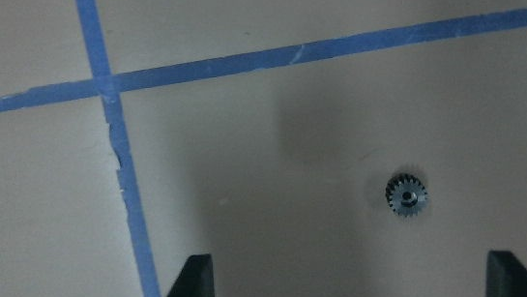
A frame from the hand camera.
Input: Camera-to-small dark toothed bearing gear range? In millimetres, please.
Output: 248
Input: Does the small dark toothed bearing gear have a width larger than 8.9 millimeters? (Y/N)
Output: Y.
